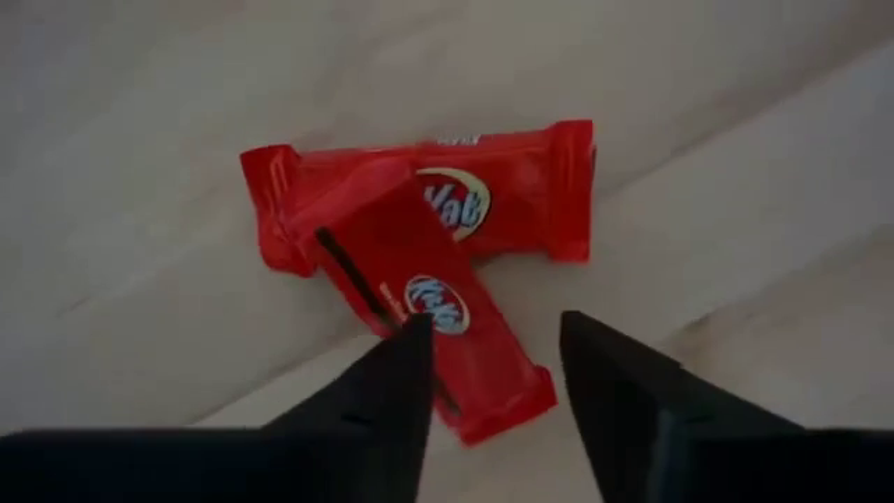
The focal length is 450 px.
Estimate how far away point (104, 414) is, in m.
0.142
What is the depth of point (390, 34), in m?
0.127
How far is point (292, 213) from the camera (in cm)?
10.7
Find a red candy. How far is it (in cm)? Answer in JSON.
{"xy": [368, 231], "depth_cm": 10.5}
